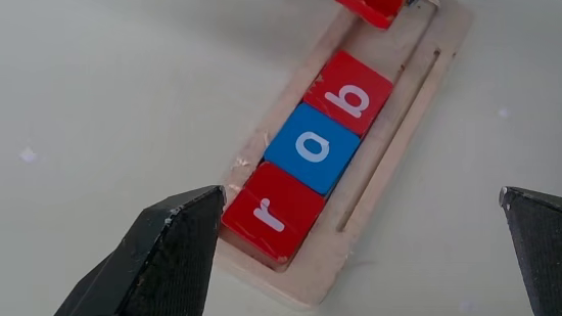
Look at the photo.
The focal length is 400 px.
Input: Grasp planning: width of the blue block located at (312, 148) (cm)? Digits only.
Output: 3.1
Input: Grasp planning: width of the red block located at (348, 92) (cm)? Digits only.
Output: 3.1
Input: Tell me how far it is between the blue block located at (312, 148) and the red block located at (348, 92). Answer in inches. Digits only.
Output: 1.2
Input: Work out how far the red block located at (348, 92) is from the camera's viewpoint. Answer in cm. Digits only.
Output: 17.8
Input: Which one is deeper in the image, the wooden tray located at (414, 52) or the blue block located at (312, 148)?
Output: wooden tray
